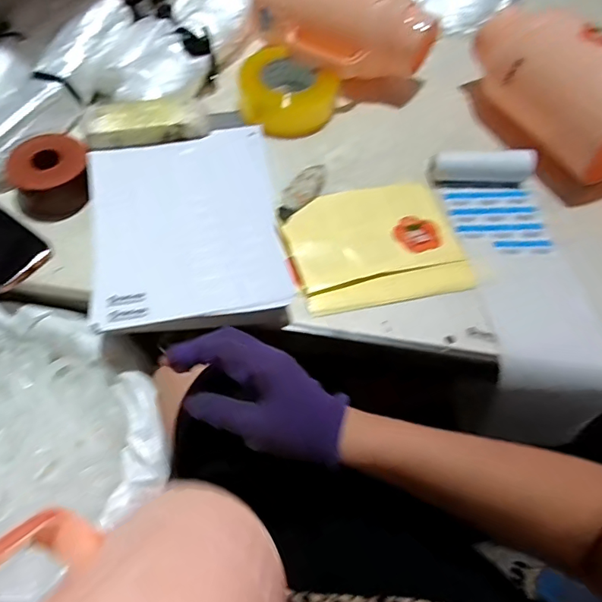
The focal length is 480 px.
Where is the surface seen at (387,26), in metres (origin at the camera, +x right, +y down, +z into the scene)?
(0.108, -0.364, 0.663)

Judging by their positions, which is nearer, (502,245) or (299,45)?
(502,245)

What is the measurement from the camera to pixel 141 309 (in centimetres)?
47.1

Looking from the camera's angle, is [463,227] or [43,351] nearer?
[43,351]

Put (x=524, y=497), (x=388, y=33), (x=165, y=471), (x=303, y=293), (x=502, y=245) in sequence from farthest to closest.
(x=388, y=33) → (x=502, y=245) → (x=303, y=293) → (x=165, y=471) → (x=524, y=497)

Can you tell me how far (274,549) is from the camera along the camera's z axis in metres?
0.34

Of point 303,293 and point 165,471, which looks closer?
point 165,471

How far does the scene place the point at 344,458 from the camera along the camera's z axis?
0.36m

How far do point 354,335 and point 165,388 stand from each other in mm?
214

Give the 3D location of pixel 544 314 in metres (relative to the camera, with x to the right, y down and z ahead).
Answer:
(0.253, 0.015, 0.553)

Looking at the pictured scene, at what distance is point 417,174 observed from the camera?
25.62 inches

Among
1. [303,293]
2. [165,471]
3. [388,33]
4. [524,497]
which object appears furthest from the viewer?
[388,33]

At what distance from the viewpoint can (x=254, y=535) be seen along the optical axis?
0.33m

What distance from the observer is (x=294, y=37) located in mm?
678

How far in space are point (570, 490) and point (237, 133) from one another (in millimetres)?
498

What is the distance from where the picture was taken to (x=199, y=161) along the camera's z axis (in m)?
0.56

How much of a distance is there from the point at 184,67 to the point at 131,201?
0.841 feet

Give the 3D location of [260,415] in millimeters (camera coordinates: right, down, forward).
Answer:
(-34, 88, 366)

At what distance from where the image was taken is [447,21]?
82.6cm

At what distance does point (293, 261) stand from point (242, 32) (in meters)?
0.42

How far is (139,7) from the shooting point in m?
0.73

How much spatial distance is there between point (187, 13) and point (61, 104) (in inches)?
9.93

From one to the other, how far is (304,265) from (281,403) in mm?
222
